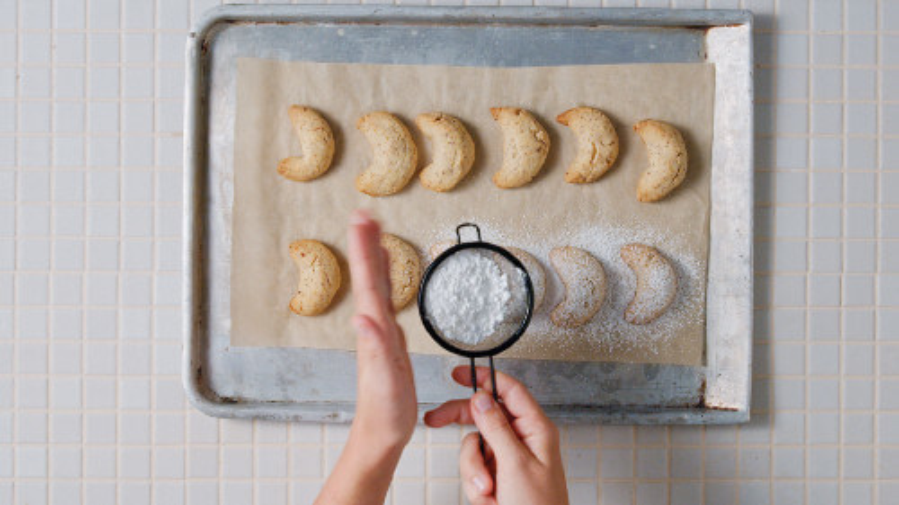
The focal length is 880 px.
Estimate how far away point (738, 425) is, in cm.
72.1
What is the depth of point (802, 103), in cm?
71.9
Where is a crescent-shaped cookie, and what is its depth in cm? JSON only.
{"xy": [387, 155], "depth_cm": 69.6}
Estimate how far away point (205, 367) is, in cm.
71.4
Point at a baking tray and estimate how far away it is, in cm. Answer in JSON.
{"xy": [464, 44], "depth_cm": 71.1}
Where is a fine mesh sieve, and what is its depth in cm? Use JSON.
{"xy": [507, 306], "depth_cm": 65.7}
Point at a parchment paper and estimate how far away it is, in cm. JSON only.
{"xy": [475, 196], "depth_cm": 71.2}
